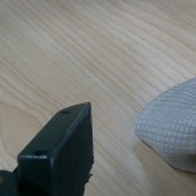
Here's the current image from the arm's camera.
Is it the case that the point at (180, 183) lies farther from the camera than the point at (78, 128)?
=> yes
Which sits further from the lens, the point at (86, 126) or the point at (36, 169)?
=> the point at (86, 126)
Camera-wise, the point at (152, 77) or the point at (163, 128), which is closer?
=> the point at (163, 128)
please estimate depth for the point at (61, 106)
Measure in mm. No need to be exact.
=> approximately 175 mm
